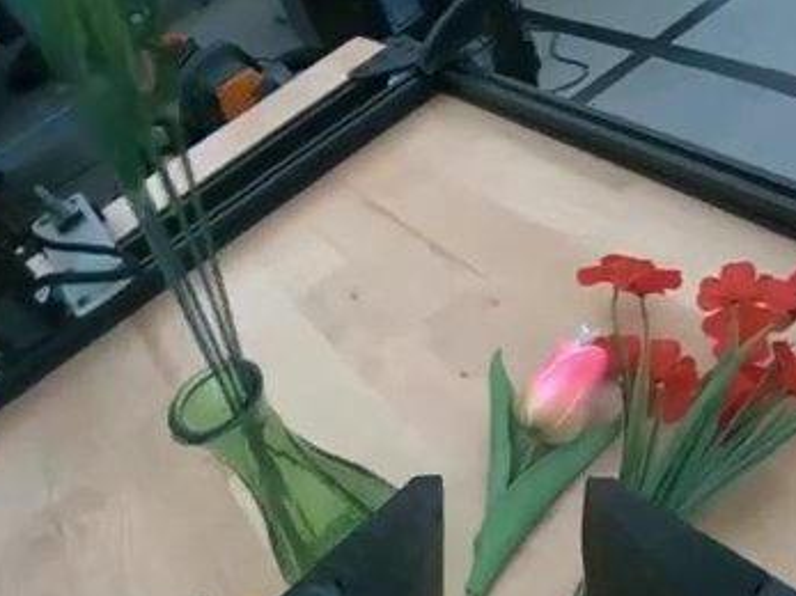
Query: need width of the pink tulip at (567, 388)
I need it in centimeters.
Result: approx. 3.1 centimeters
